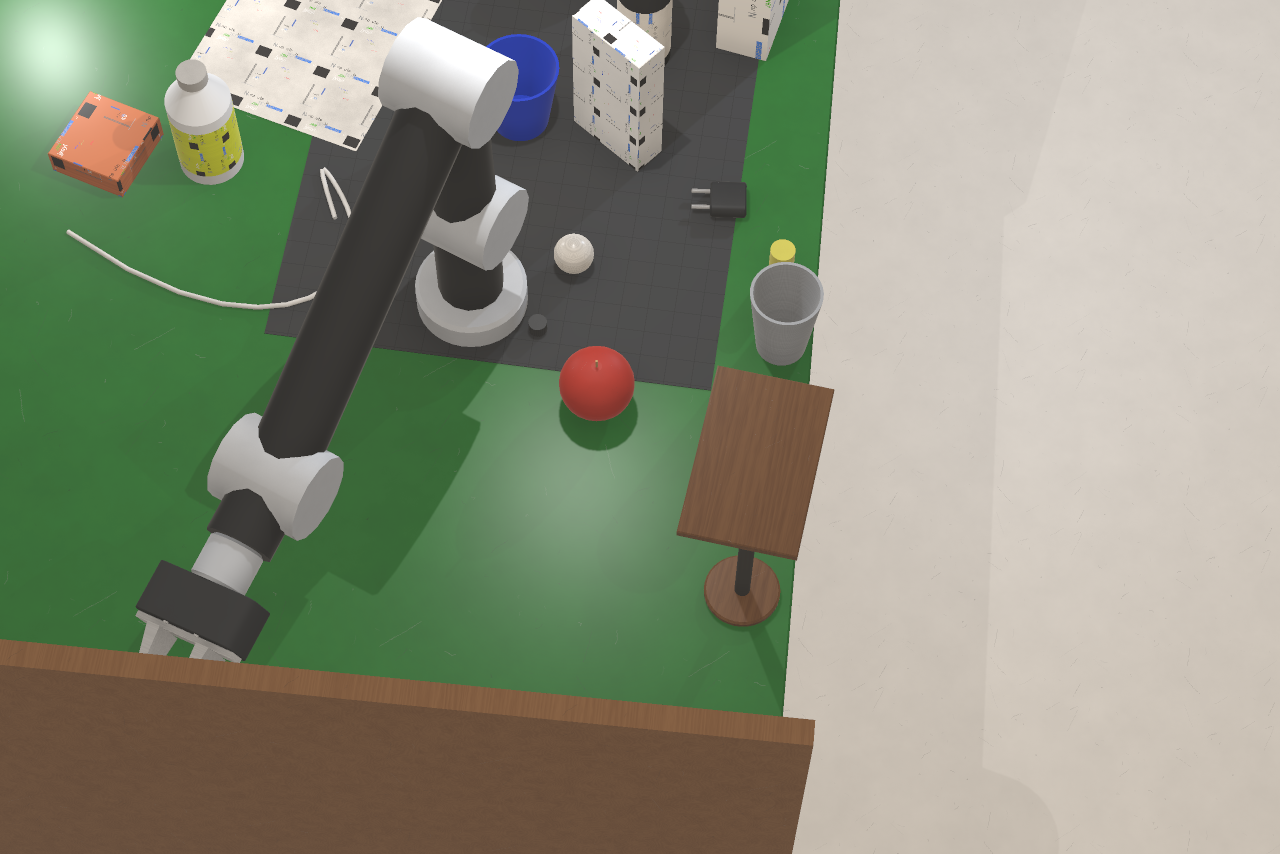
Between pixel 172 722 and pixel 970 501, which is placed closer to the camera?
pixel 172 722

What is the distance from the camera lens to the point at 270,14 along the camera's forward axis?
2660 mm

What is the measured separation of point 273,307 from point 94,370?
184mm

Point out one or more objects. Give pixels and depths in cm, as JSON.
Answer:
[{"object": "box", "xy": [618, 82], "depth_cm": 246.7}]

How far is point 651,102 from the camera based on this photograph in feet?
8.160

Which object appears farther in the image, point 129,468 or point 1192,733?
point 1192,733

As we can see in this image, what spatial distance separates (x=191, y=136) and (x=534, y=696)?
0.890 meters

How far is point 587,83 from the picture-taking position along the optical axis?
99.16 inches

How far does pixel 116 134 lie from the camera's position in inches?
100.39

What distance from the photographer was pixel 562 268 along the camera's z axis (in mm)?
2494

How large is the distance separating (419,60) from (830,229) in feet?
4.427

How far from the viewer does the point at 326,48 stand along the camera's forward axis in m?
2.640

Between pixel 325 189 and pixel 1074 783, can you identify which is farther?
pixel 1074 783

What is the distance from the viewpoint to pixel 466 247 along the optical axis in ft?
7.610

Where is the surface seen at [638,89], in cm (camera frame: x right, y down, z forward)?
(-0.1, -32.8, 244.6)

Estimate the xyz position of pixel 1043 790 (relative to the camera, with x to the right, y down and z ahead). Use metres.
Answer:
(0.486, 0.438, 3.029)

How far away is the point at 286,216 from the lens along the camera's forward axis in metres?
2.542

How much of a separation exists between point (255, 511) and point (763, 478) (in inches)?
18.02
